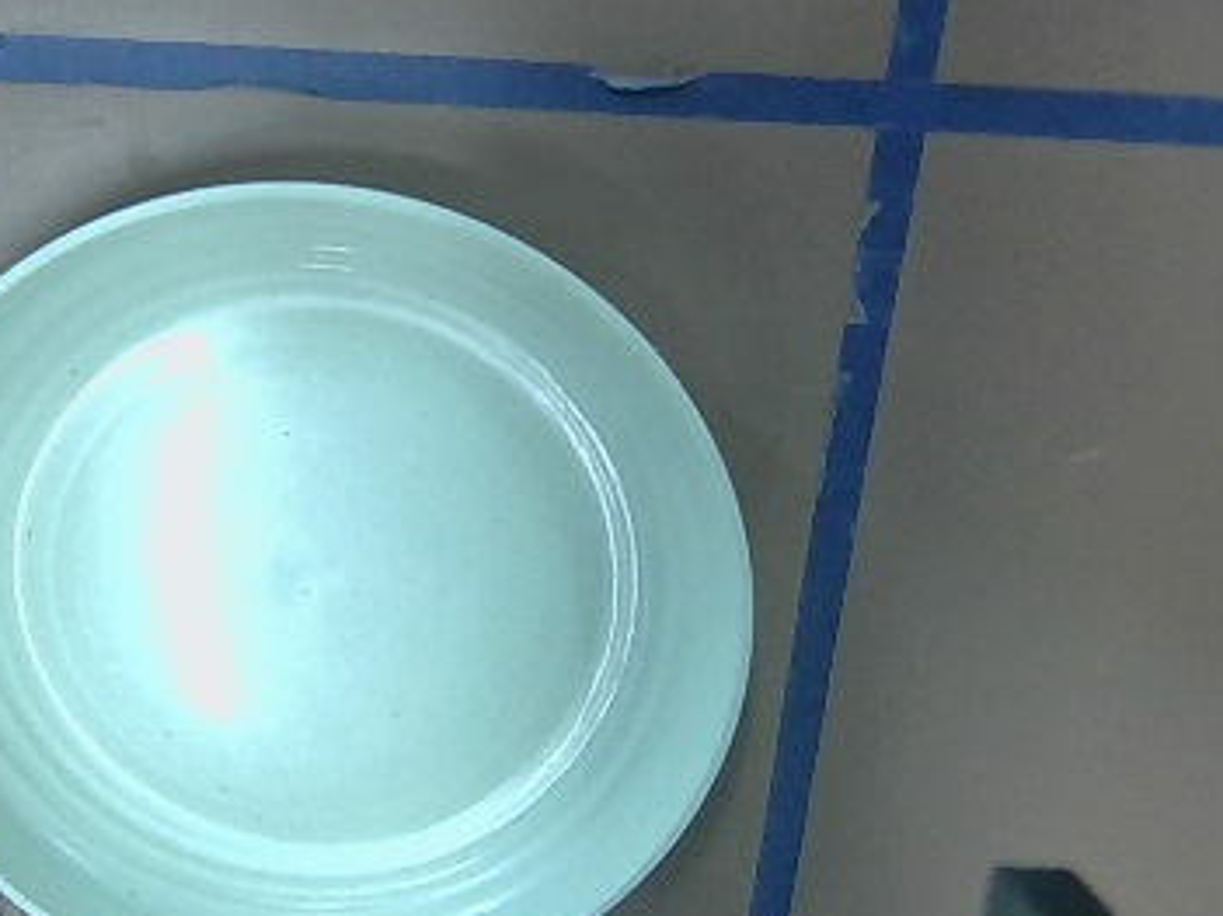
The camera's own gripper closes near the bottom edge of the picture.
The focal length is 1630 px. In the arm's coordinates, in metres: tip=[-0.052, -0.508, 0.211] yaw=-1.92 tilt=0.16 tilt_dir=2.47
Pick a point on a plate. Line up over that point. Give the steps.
Plate: at (301, 541)
Going straight down, the gripper lands at: (492, 372)
Error right in the image: about -0.043 m
Error up in the image: about -0.040 m
Image right, in the arm's axes = (cos(yaw), sin(yaw)) = (cos(-1.92), sin(-1.92)) = (-0.342, -0.940)
Image up, in the arm's axes = (-sin(yaw), cos(yaw)) = (0.940, -0.342)
Move = error right * image right + error up * image up = -0.043 * (-0.342, -0.940) + (-0.040) * (0.940, -0.342) = (-0.023, 0.054) m
Target = tip + move = (-0.052, -0.508) + (-0.023, 0.054) = (-0.075, -0.454) m
Distance to move = sqrt((-0.023)^2 + 0.054^2) = 0.059 m
Lined up to begin with (within 0.02 m)? 0.059 >= 0.02, so no
